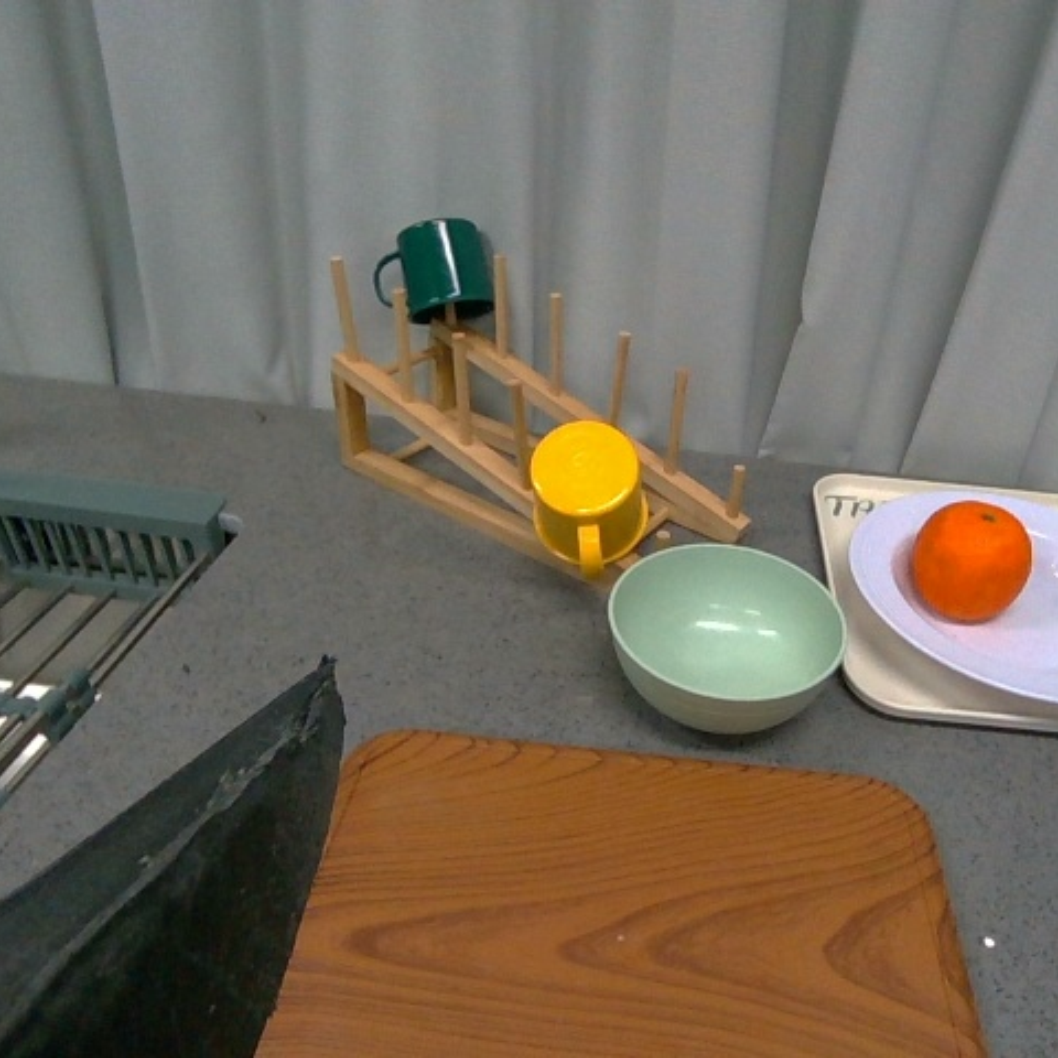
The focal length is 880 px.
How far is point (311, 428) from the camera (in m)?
0.779
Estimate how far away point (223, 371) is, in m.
0.801
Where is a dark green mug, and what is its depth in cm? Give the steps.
Location: (441, 254)
Endpoints: (426, 222), (436, 316)
Apparent size = √((436 - 426)² + (316 - 222)²) = 95 px
Real size ≈ 7.1 cm
Depth = focal length × real size / apparent size = 880 × 7.1 / 95 = 65.8 cm
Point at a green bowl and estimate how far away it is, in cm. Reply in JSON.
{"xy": [726, 633], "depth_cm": 55.5}
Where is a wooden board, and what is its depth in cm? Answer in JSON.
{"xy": [521, 898], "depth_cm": 39.3}
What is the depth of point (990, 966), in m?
0.386
